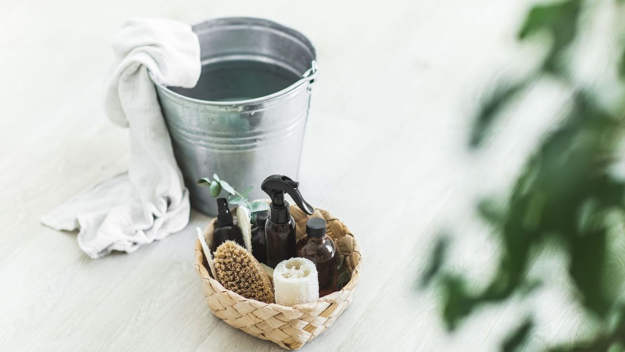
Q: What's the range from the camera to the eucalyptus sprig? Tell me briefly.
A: The distance from the camera to the eucalyptus sprig is 1.53 m.
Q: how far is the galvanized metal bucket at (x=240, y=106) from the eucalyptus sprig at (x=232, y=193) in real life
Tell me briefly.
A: The eucalyptus sprig at (x=232, y=193) and the galvanized metal bucket at (x=240, y=106) are 0.15 m apart.
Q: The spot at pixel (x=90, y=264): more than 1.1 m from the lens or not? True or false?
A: true
